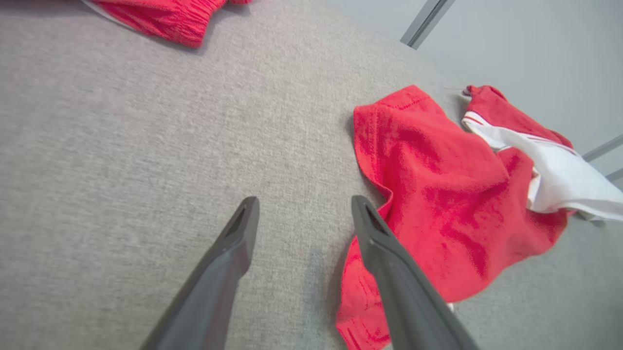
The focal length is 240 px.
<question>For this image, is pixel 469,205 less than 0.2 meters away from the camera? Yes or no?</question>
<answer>yes</answer>
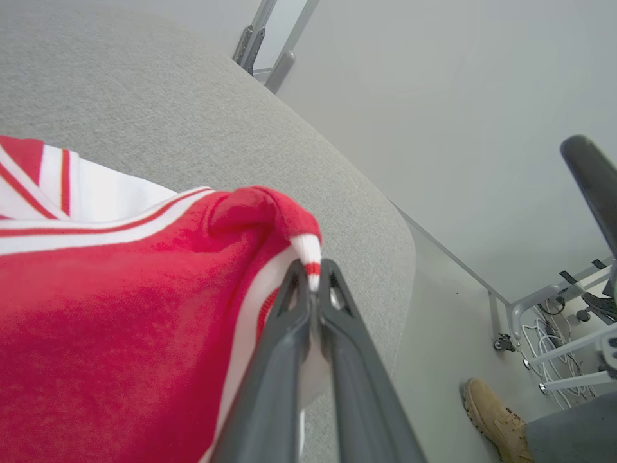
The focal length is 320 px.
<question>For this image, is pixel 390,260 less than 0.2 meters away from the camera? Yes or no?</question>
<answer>no</answer>
